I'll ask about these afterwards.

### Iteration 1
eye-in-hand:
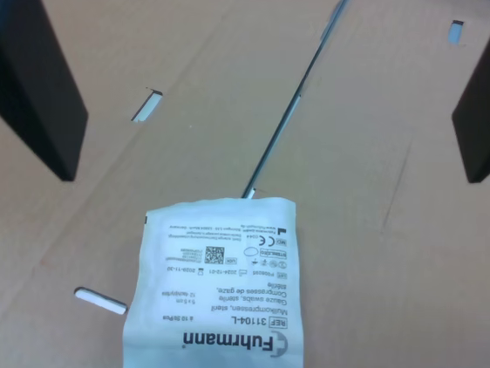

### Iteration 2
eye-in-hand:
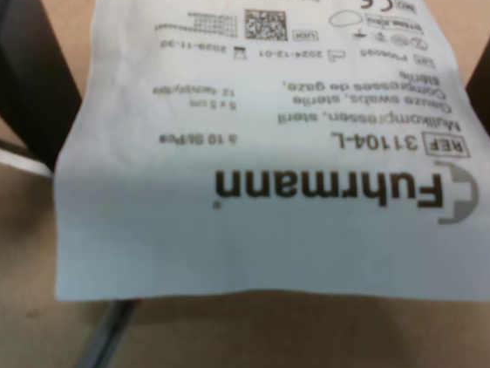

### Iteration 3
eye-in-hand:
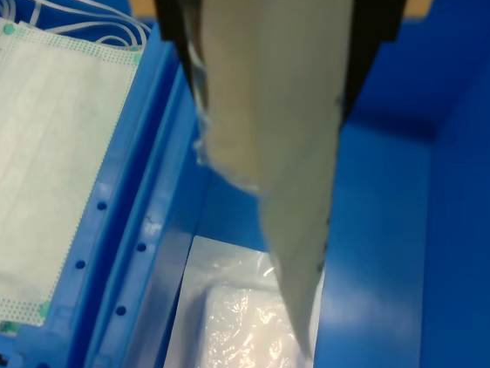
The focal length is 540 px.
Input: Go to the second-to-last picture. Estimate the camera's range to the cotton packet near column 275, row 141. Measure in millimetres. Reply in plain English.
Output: About 86 millimeters from the camera.
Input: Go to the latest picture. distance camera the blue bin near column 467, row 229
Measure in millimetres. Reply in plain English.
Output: 275 millimeters, roughly.
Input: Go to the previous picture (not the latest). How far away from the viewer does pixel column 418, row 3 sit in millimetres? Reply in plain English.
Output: Its depth is about 114 millimeters.
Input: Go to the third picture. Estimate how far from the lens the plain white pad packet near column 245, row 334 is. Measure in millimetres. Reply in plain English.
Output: 264 millimeters.
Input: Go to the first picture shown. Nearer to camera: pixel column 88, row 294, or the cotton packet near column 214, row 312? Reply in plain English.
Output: The cotton packet near column 214, row 312 is closer.
